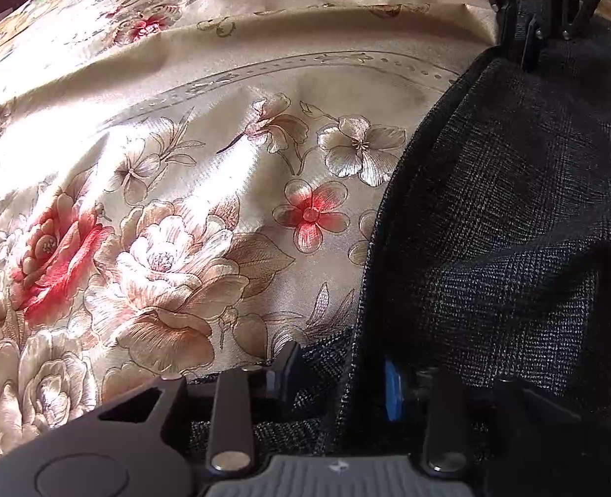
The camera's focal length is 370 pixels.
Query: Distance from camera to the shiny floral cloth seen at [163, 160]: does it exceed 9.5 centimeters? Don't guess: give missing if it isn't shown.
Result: Yes
